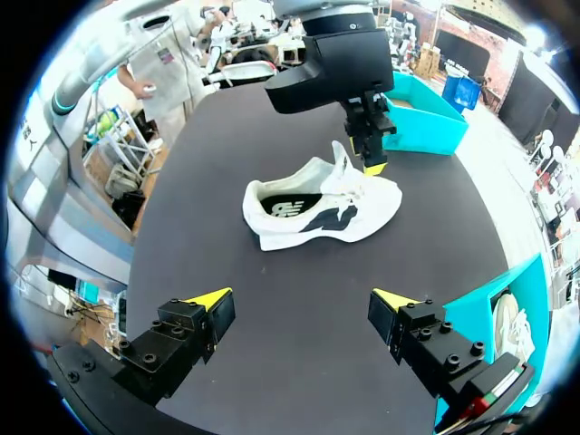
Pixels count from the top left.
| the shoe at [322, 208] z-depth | 0.269 m |
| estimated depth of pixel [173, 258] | 0.326 m |
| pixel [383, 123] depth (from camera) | 0.128 m |
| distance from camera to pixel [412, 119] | 0.360 m |
